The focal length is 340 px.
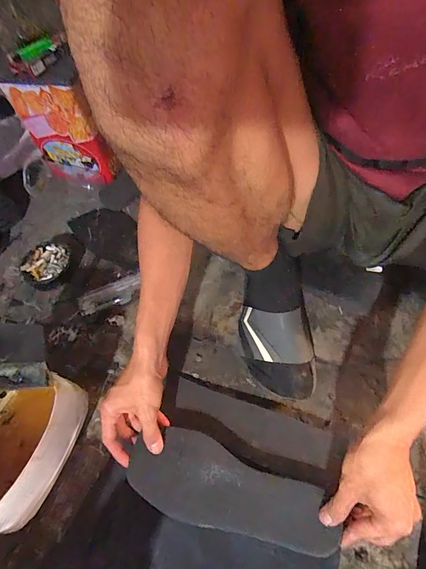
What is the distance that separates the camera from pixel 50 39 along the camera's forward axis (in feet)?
2.014

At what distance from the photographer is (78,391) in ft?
1.575

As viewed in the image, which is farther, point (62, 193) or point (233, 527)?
point (62, 193)

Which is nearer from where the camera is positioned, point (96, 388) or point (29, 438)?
point (29, 438)

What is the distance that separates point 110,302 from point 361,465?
0.453 meters

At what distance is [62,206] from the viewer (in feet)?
2.713

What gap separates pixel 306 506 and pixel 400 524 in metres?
0.115

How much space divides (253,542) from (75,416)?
0.275 m

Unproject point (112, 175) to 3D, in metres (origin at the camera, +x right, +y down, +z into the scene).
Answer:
(-0.229, -0.250, 0.781)

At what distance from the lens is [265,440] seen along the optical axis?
1.546 ft

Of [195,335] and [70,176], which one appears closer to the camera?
[195,335]

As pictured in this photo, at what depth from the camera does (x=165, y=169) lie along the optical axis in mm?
185

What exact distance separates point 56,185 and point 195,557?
0.792 m

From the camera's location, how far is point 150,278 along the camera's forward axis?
0.444m

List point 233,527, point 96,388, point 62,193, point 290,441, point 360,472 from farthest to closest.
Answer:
point 62,193 → point 96,388 → point 290,441 → point 233,527 → point 360,472

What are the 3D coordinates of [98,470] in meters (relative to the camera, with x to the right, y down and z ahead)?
(-0.161, 0.262, 0.480)

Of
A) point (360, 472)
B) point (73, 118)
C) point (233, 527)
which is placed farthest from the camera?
point (73, 118)

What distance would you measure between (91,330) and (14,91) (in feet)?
1.660

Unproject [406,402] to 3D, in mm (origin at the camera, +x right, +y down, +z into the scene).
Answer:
(189, 115, 334)

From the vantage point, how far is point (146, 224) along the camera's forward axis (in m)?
0.445

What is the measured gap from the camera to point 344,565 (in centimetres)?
39.7

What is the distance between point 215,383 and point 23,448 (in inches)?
11.26

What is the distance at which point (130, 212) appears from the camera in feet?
2.462
